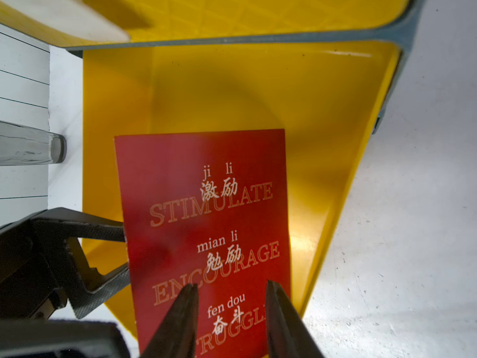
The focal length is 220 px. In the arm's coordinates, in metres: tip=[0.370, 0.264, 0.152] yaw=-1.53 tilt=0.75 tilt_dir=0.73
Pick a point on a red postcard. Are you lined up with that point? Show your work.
Red postcard: pixel (202, 184)
Spot straight below the gripper: (303, 240)
Offset right in the picture ≈ -0.022 m
Offset up in the picture ≈ 0.046 m
Picture right, in the arm's axes = (cos(yaw), sin(yaw)) = (cos(-1.53), sin(-1.53)) = (0.041, -0.999)
Picture up, in the arm's axes = (-sin(yaw), cos(yaw)) = (0.999, 0.041)
Move = offset right * picture right + offset up * picture up = -0.022 * (0.041, -0.999) + 0.046 * (0.999, 0.041) = (0.045, 0.024) m
Target = tip + move = (0.370, 0.264) + (0.045, 0.024) = (0.415, 0.288) m
Length of the move = sqrt(0.045^2 + 0.024^2) = 0.051 m
Lined up (within 0.02 m)? 0.051 >= 0.02, so no
